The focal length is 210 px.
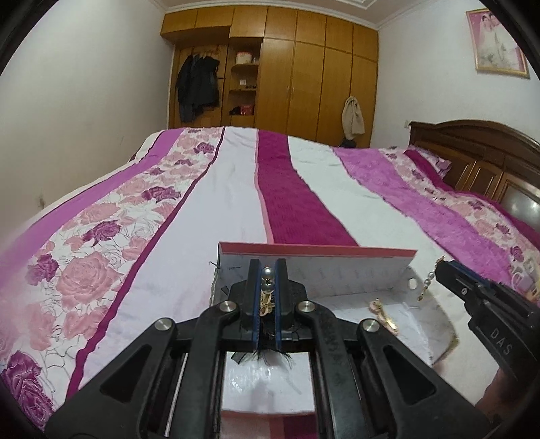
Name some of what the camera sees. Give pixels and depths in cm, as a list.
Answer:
- open white box (354, 273): 24.7 cm
- bedspread (141, 236): 31.7 cm
- pearl-and-gold earring (267, 282): 11.6 cm

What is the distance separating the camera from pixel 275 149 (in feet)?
3.489

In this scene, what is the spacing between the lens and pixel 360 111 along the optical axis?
2.204m

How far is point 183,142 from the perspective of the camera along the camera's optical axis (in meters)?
0.988

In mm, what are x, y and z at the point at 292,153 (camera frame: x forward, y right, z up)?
(1060, 137, 326)

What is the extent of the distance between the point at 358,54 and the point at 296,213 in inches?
108.69

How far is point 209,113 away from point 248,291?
3.088 metres

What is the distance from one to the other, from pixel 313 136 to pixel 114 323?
2.609 meters

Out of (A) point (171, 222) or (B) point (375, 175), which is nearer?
(A) point (171, 222)

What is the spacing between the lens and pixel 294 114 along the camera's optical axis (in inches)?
89.77

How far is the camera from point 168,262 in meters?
0.280

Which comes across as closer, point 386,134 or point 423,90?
point 423,90

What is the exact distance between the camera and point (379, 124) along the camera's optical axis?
2172 mm

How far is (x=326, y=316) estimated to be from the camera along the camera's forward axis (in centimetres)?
7.1

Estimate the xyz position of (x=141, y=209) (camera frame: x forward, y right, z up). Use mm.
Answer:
(400, -277, 13)

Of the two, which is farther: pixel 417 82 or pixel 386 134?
pixel 386 134

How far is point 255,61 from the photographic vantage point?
2.211 m

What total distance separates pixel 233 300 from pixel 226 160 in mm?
853
